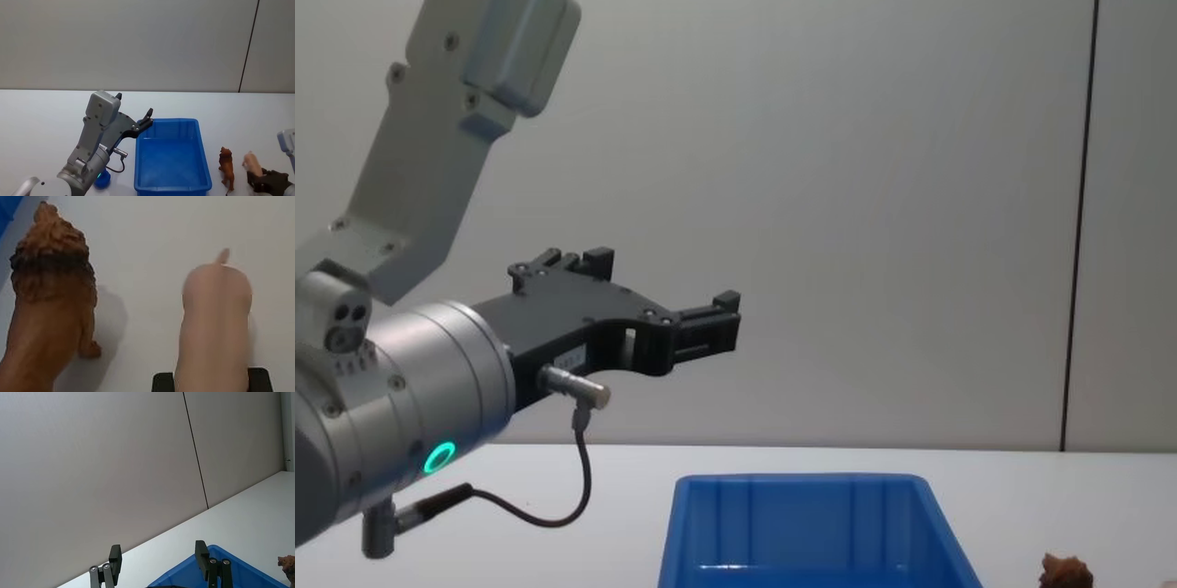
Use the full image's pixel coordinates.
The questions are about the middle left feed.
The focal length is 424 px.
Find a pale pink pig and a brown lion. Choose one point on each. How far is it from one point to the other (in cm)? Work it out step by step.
Pale pink pig: pixel (211, 331), depth ≈ 16.4 cm
Brown lion: pixel (52, 331), depth ≈ 16.0 cm
Offset across the image ≈ 6.1 cm
Depth offset = 16.4 - 16.0 = 0.4 cm
Distance = √(offset across the image² + depth offset²) = √(6.1² + 0.4²) = 6.1 cm
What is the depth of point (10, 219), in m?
0.250
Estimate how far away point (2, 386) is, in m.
0.150
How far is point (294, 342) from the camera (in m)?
0.211
